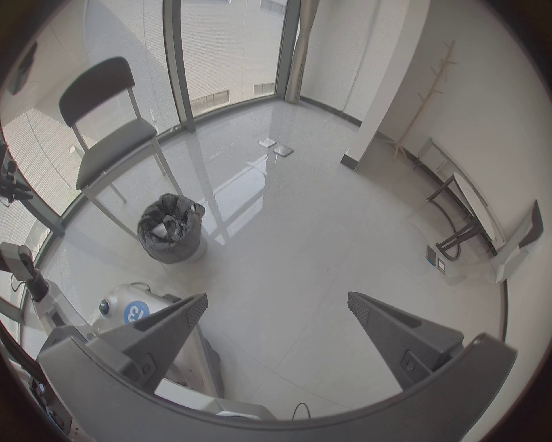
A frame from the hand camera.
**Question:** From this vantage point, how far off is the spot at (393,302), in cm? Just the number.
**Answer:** 30.0

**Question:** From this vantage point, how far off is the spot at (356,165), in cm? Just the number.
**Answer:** 62.7

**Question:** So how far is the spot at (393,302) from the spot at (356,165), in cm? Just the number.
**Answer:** 58.5

